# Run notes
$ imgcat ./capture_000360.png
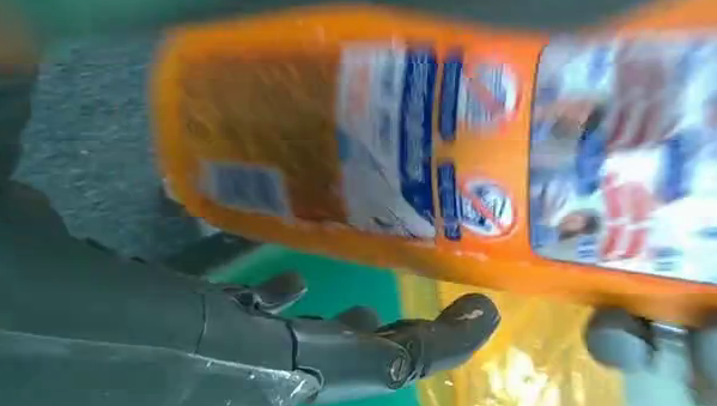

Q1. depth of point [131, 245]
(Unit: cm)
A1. 93.9 cm, roughly.

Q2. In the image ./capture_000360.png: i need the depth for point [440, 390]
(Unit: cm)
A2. It's about 36.6 cm away.

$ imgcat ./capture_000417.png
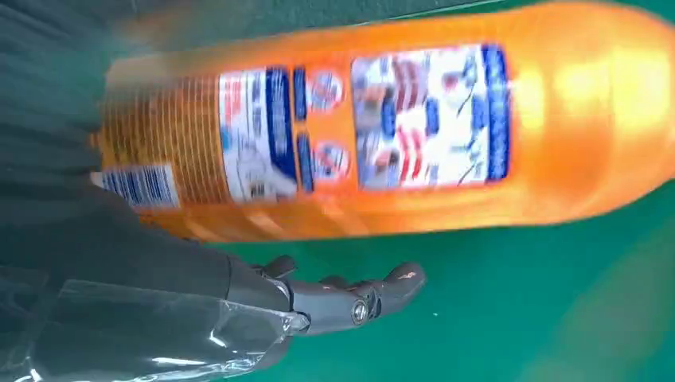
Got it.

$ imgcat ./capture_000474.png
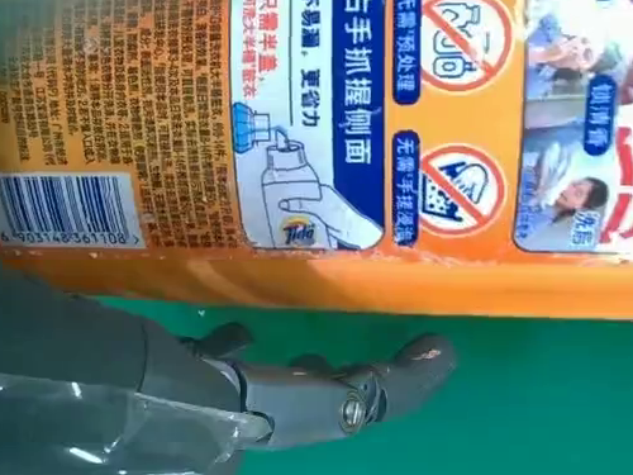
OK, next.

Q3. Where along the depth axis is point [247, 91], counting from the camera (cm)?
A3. I'd estimate 8.8 cm.

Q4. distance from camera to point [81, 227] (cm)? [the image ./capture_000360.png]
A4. I'd estimate 88.0 cm.

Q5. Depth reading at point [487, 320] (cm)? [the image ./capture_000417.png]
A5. 21.1 cm or so.

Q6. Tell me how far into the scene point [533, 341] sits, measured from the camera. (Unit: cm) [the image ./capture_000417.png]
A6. It's 21.0 cm away.

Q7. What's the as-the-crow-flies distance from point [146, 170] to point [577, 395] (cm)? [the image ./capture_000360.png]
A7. Around 77.9 cm, point to point.

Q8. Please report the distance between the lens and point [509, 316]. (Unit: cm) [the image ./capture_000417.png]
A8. 20.7 cm or so.

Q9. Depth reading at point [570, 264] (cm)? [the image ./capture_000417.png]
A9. I'd estimate 19.3 cm.

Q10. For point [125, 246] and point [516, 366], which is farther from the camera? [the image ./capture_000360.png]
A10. Point [125, 246] sits farther back.

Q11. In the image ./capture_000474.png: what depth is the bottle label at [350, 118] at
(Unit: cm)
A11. The camera is 8.6 cm from the bottle label at [350, 118].

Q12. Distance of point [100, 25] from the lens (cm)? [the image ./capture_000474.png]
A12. The camera is 9.2 cm from point [100, 25].

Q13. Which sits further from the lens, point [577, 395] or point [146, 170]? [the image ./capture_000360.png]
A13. I think point [146, 170].

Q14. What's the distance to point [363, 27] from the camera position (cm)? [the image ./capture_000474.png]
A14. Roughly 8.6 cm from the viewpoint.

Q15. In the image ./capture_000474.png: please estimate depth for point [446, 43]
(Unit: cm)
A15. I'd say 8.4 cm.

